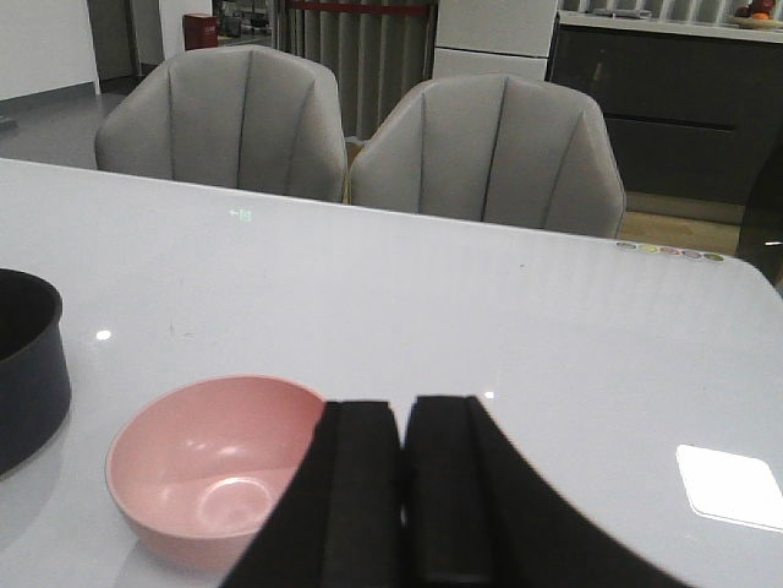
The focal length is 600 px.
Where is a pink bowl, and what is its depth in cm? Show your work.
Position in the image: (202, 464)
Edges: (148, 546), (255, 376)
Span in the image = √((255 - 148)² + (546 - 376)²) = 201 px
Physical span ≈ 12.8 cm
Depth = focal length × physical span / span in the image = 600 × 12.8 / 201 = 38.2 cm
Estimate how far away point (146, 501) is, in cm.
35.2
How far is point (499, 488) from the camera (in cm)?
7.9
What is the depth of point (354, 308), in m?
0.63
